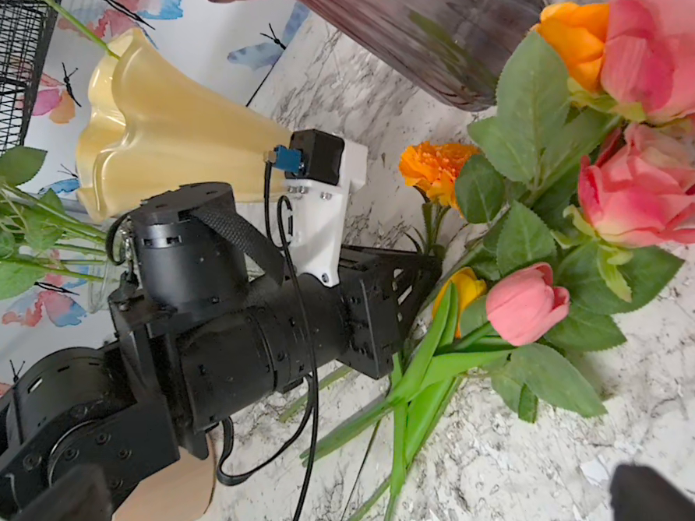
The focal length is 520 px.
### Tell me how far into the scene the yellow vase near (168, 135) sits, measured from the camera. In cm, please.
The depth is 39cm.

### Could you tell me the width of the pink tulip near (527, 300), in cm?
The pink tulip near (527, 300): about 4cm.

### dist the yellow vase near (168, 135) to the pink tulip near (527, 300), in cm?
About 27cm apart.

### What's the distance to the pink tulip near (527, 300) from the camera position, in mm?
It's about 285mm away.

